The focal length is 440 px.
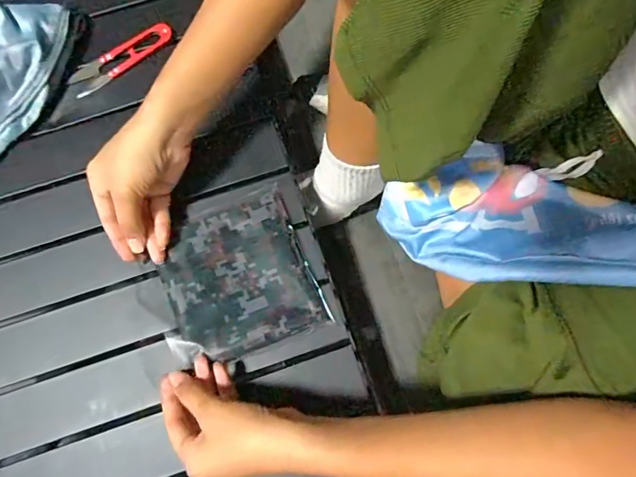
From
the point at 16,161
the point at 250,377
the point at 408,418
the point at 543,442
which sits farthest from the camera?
the point at 16,161

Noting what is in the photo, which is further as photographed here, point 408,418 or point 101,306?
point 101,306

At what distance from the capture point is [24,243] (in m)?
0.42

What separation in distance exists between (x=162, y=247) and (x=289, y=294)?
0.394 ft

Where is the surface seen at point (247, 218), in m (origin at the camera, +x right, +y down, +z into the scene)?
(-0.065, -0.019, 0.410)

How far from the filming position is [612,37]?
23.1cm

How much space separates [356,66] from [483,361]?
0.26m

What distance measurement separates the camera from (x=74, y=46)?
0.47m

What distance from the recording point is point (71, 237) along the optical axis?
421 mm

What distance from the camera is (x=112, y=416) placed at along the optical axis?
38.1 centimetres

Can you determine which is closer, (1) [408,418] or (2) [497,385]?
(1) [408,418]

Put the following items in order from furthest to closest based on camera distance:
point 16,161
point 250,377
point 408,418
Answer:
point 16,161 → point 250,377 → point 408,418

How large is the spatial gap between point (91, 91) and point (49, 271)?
18.9 cm

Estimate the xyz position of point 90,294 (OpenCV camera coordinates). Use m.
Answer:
(-0.211, 0.052, 0.407)

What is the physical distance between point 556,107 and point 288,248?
0.23 metres

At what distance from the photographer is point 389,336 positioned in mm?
463

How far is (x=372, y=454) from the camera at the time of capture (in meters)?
0.28

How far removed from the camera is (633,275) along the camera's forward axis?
34.9 centimetres

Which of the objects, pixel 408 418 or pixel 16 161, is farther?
pixel 16 161

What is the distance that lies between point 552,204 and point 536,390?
0.17 metres

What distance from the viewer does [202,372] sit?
0.36m

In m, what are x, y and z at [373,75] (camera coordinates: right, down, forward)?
(0.032, -0.095, 0.259)

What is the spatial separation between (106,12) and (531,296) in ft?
1.68
